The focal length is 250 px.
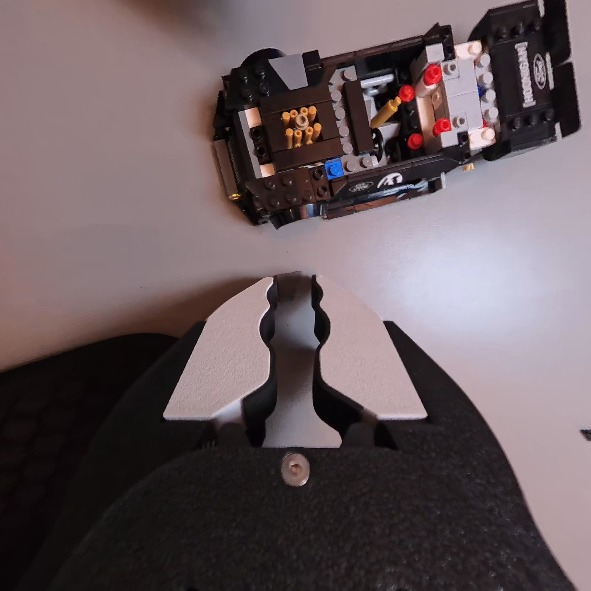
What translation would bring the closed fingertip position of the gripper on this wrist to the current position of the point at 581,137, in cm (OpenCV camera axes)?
(17.0, -8.6, 0.3)

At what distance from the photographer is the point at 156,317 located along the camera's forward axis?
0.479ft

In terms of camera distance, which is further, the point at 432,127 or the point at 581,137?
the point at 581,137

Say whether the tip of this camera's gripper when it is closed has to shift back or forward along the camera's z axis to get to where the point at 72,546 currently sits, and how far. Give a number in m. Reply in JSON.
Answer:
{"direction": "back", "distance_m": 0.101}

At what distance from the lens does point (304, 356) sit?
152mm

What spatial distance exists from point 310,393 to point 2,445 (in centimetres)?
16.3

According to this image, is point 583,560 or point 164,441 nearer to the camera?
point 164,441

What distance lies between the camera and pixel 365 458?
0.051 metres

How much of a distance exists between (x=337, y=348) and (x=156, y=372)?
56 mm

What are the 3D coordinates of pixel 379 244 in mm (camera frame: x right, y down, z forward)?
(50, -31, 148)

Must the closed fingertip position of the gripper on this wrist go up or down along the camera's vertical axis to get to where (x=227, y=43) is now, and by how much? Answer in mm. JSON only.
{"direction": "up", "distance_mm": 128}

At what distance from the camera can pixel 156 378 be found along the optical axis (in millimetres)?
72

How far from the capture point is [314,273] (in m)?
0.148

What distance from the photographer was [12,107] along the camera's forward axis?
0.132 meters

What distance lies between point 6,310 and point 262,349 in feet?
0.543

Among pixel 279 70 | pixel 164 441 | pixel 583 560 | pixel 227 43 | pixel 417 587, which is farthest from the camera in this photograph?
pixel 583 560

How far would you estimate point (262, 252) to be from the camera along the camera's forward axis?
14.5 centimetres

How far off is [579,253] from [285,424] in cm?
21.2

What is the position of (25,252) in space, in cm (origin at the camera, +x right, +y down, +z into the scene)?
(-15.2, -2.4, 13.9)

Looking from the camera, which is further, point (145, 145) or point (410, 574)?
point (145, 145)

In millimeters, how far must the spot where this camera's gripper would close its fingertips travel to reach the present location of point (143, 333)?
93

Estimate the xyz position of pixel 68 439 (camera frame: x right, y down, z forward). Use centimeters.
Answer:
(-11.9, 7.5, 13.0)

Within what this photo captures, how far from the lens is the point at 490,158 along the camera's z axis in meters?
0.130

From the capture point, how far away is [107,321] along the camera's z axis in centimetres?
14.5

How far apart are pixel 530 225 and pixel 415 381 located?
15.1 cm

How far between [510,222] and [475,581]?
0.578 ft

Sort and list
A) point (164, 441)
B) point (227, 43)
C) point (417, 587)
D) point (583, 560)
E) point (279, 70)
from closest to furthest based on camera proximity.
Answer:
point (417, 587) → point (164, 441) → point (279, 70) → point (227, 43) → point (583, 560)
